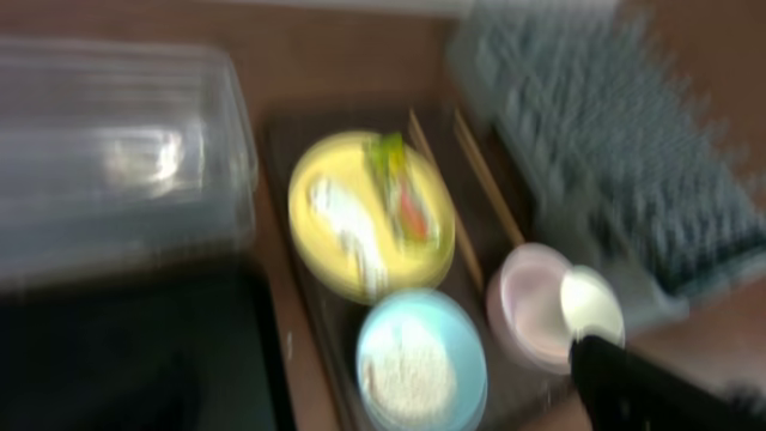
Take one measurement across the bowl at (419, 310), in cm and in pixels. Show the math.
Actual size ≈ 11.6 cm
Edges: (357, 360), (485, 360)
Size in the image = 485 − 357 = 128 px
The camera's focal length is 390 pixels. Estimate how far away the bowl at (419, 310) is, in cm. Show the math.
Depth = focal length × actual size ÷ size in the image = 390 × 11.6 ÷ 128 = 35.3 cm
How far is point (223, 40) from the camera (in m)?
0.466
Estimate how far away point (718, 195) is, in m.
0.672
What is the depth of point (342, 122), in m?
0.473
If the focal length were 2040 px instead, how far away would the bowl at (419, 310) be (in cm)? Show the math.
Depth = focal length × actual size ÷ size in the image = 2040 × 11.6 ÷ 128 = 184.9 cm
